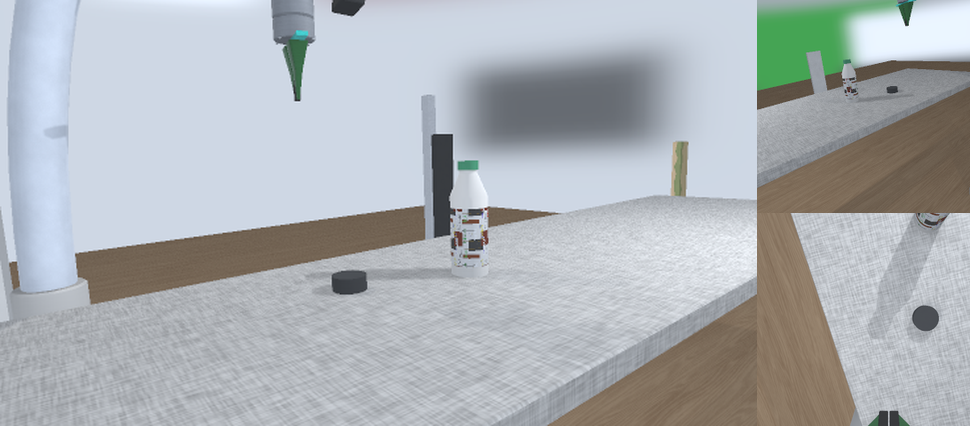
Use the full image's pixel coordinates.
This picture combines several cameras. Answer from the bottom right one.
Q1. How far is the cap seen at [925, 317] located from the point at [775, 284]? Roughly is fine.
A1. 91 centimetres

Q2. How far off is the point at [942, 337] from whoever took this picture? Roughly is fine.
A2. 38 centimetres

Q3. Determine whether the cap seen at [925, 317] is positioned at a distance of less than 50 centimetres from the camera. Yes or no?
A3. yes

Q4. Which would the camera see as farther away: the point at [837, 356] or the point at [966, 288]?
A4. the point at [837, 356]

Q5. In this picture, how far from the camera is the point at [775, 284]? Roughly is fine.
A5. 106 centimetres

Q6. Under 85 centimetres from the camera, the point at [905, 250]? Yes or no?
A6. yes

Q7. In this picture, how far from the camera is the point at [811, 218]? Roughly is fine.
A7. 39 centimetres

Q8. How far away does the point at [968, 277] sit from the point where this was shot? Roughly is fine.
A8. 36 centimetres

